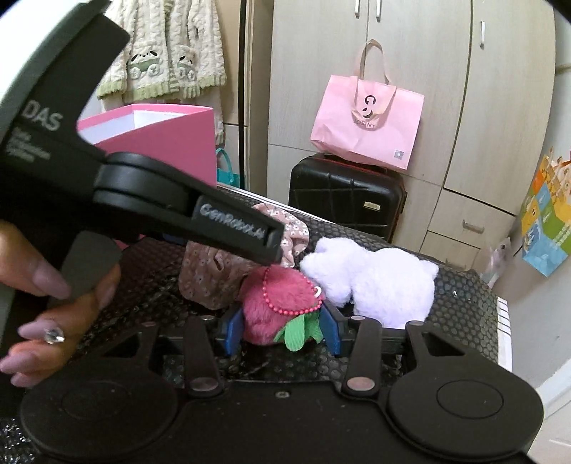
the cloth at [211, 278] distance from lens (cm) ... 17
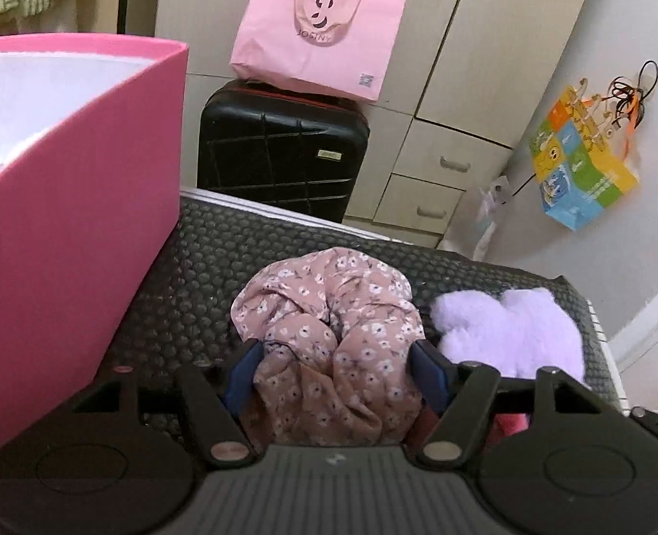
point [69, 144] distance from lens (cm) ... 8
